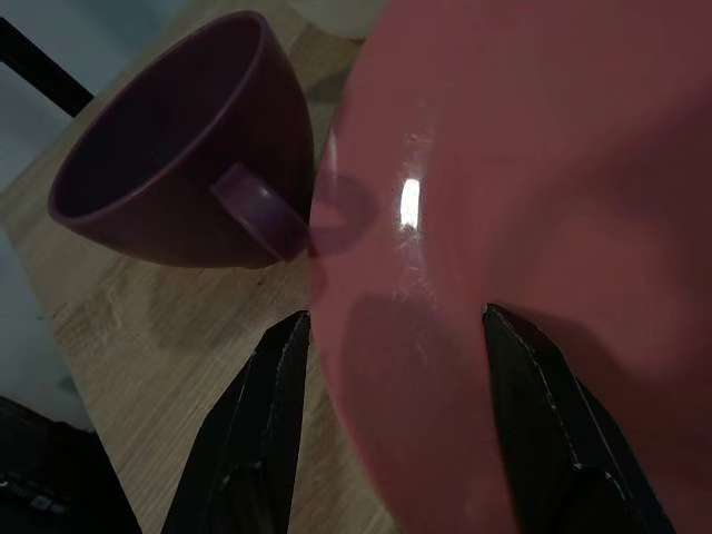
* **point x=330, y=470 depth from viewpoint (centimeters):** 13.3
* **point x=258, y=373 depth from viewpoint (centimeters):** 8.1
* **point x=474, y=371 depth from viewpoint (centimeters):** 10.4
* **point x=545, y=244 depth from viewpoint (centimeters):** 11.2
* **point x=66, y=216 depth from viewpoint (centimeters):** 15.6
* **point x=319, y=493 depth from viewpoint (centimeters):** 13.0
